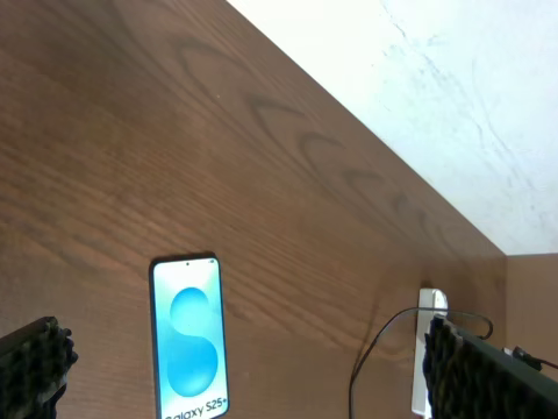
Robot, how far forward along the gripper's pointing direction is the phone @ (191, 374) from your fingertips? Use mm. 180 millimetres
how far is the phone off the gripper line vertically in the hand cam
Use mm. 223 millimetres down
Estimate the left/right move needed to align the gripper with the phone. Use mm. 57 millimetres to the left
